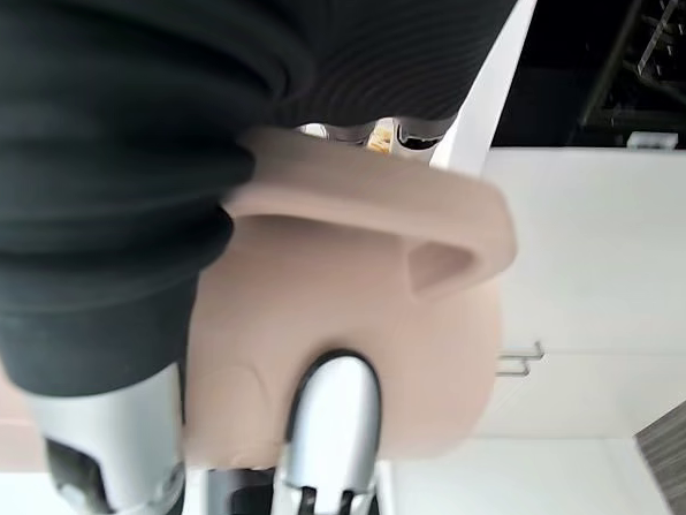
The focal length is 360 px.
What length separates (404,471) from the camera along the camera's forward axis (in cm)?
92.3

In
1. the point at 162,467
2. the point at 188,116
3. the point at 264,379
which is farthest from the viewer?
the point at 264,379

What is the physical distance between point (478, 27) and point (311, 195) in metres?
0.045

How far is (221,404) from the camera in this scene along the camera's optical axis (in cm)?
10.3

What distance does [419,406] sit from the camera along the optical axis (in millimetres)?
123

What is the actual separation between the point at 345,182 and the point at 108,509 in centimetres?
8.0

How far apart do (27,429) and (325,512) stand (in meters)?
0.091

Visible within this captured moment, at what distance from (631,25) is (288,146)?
466 mm

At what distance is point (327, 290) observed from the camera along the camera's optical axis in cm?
11.3

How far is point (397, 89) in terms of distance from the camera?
85 mm

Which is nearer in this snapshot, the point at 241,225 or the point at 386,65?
the point at 386,65

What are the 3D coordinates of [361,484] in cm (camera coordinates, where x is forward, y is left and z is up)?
(11.1, -0.6, -7.1)

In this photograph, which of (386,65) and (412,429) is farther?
(412,429)

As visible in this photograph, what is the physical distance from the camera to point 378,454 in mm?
119

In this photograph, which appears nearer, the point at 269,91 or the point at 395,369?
the point at 269,91

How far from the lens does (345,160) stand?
75 millimetres

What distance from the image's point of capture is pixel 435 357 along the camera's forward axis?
124mm

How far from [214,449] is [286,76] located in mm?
100

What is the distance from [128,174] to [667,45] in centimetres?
52.8

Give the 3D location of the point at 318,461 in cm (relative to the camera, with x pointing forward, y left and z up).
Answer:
(10.6, 0.7, -6.1)

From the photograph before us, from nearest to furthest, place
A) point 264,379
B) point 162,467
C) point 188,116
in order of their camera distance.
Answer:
point 188,116 < point 162,467 < point 264,379

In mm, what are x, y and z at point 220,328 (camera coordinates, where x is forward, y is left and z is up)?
(103, 36, -21)

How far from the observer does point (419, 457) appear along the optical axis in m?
0.130
